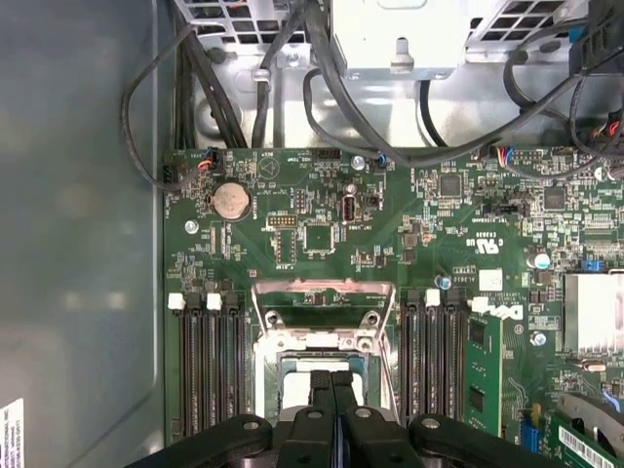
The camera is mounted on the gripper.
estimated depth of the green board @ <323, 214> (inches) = 9
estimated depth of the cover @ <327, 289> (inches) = 9
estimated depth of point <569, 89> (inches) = 8
